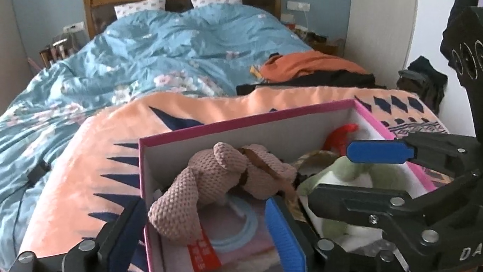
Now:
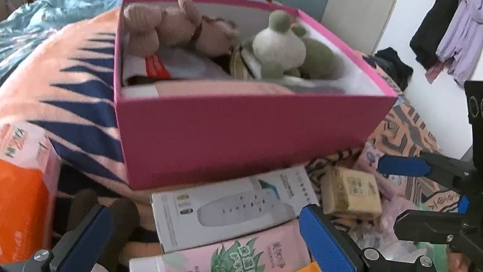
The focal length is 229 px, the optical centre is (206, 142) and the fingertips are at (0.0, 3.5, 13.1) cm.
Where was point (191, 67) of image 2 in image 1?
[242, 229]
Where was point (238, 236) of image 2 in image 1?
out of view
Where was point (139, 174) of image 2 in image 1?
out of view
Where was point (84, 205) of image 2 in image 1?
out of view
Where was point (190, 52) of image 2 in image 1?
[237, 195]
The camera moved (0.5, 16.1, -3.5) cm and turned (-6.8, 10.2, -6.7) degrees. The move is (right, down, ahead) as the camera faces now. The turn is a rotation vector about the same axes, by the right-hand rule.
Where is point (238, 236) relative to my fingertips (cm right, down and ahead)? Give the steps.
Match in image 1: out of view, so can't triangulate
Depth ≈ 16.4 cm
Right of the camera ≈ 2.4 cm
Down from the camera ≈ 7.2 cm
From the fingertips = (right, down, depth) - fingertips = (2.4, 7.2, 16.4) - (0.0, 3.5, 13.1) = (2.4, 3.7, 3.3) cm
Between the fingers? no
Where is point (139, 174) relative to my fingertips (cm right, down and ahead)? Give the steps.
Match in image 1: out of view, so can't triangulate
Depth ≈ 16.7 cm
Right of the camera ≈ -5.1 cm
Down from the camera ≈ 2.4 cm
From the fingertips = (right, down, depth) - fingertips = (-5.1, 2.4, 16.7) - (0.0, 3.5, 13.1) = (-5.1, -1.1, 3.6) cm
Between the fingers? no
